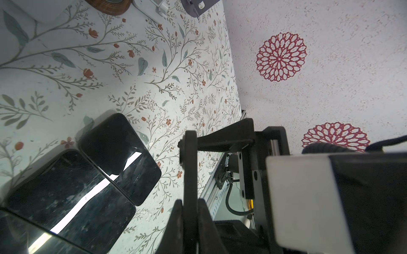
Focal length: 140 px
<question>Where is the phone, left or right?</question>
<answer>Left.</answer>
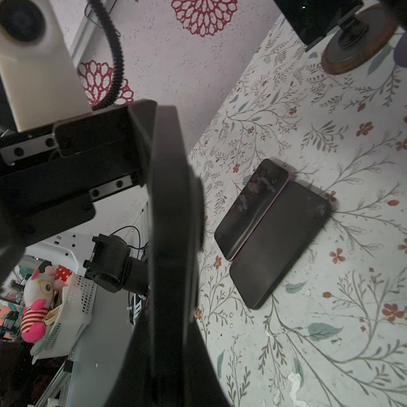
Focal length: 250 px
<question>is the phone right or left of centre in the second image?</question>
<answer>Right.</answer>
